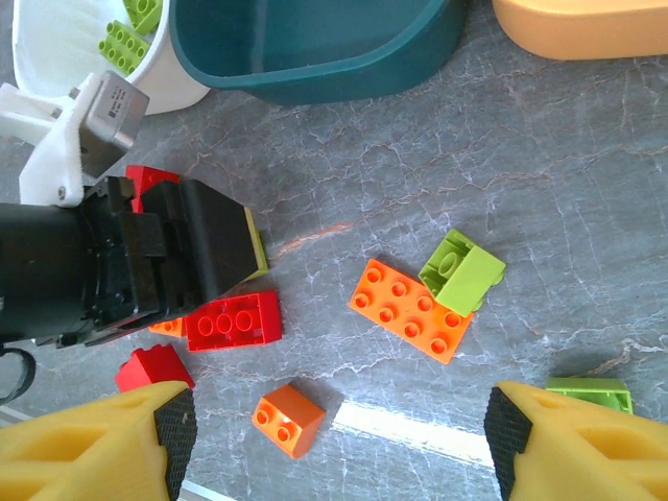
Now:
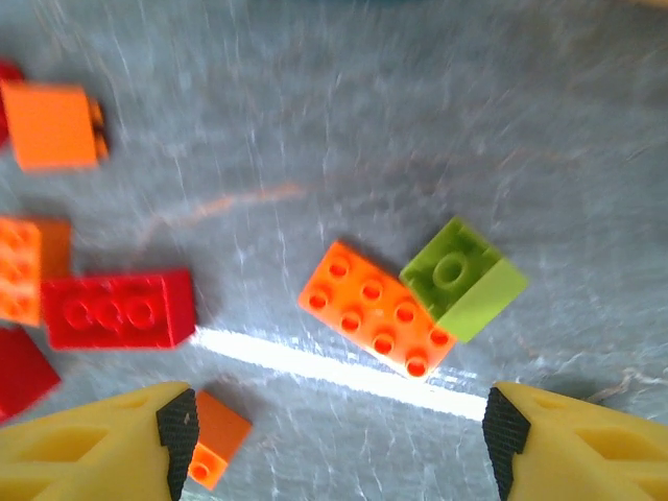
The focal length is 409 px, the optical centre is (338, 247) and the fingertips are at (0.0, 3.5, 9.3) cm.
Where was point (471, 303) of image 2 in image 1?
[459, 281]
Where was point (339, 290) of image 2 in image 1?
[376, 292]
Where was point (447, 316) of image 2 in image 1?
[442, 293]
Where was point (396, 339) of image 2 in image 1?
[420, 326]
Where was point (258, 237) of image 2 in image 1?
[321, 264]
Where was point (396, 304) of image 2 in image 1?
[417, 298]
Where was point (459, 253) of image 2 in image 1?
[455, 252]
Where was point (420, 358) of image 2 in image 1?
[440, 339]
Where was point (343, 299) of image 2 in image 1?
[379, 298]
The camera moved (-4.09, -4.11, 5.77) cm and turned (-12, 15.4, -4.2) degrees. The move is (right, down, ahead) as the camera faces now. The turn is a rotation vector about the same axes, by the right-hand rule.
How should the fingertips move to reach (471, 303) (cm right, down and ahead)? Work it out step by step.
Match in image 1: (459, 281)
Lens distortion: small
Without the rotation = (459, 281) rotated by (12, -15.4, 4.2) degrees = (346, 199)
Parallax in x = 346 - 471 = -125 px
Pixels from centre = 346 - 338 = 8 px
Depth = (focal length * move right - pixels from centre * move ahead) / parallax = (409 * (-4.09) - 8 * 5.77) / (-125) = (-1672.81 - 46.16) / (-125) = -1718.97 / (-125) = 13.8 cm
Right of the camera = (x - centre x) * depth / focal length = (471 - 338) * 13.8 / 409 = 4.5 cm
Down from the camera = (y - centre y) * depth / focal length = (303 - 247) * 13.8 / 409 = 1.9 cm
Offset = (right, down, depth) - fingertips = (4.5, 1.9, 13.8) - (0.0, 3.5, 9.3) = (4.5, -1.6, 4.5) cm
Is that point where the fingertips would close? no
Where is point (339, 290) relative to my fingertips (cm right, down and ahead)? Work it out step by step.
Match in image 1: (376, 292)
Lens distortion: small
Without the rotation = (376, 292) rotated by (12, -15.4, 4.2) degrees = (265, 204)
Parallax in y = 204 - 290 = -86 px
Pixels from centre = 204 - 247 = -43 px
Depth = (focal length * move down - pixels from centre * move ahead) / parallax = (409 * (-4.11) - (-43) * 5.77) / (-86) = (-1680.99 - (-248.11)) / (-86) = -1432.88 / (-86) = 16.7 cm
Right of the camera = (x - centre x) * depth / focal length = (339 - 338) * 16.7 / 409 = 0.0 cm
Down from the camera = (y - centre y) * depth / focal length = (290 - 247) * 16.7 / 409 = 1.8 cm
Offset = (right, down, depth) - fingertips = (0.0, 1.8, 16.7) - (0.0, 3.5, 9.3) = (0.0, -1.7, 7.4) cm
Is that point where the fingertips would close? no
